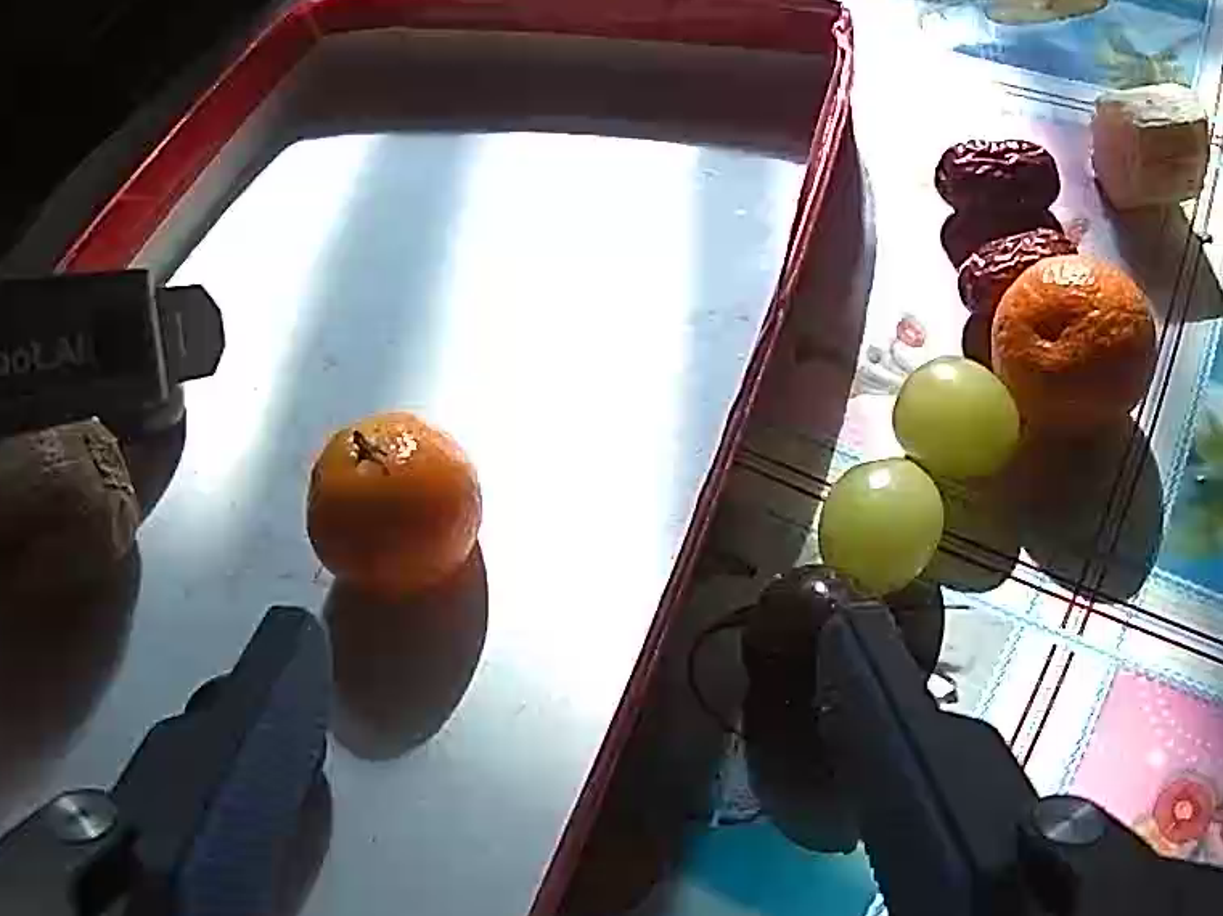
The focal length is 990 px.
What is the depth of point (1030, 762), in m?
0.154
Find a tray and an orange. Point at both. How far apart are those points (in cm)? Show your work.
Tray: pixel (521, 214), depth ≈ 27.5 cm
Orange: pixel (397, 497), depth ≈ 18.5 cm
Gap in the image plane ≈ 7.1 cm
Depth gap = 27.5 - 18.5 = 9.0 cm
Distance = √(gap in the image plane² + depth gap²) = √(7.1² + 9.0²) = 11.5 cm
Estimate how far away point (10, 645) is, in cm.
21.9
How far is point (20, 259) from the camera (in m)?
0.325
